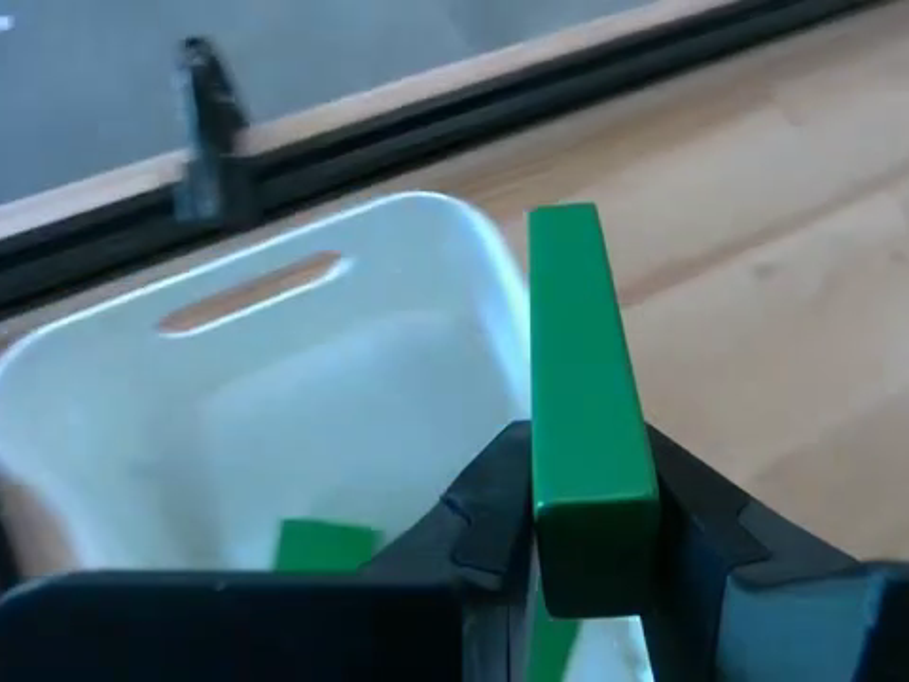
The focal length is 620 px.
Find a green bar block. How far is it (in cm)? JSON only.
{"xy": [584, 360], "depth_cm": 9.1}
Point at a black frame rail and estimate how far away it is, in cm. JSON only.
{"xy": [203, 160], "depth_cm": 22.3}
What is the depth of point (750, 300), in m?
0.282
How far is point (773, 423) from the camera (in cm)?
26.8
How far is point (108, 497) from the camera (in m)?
0.190
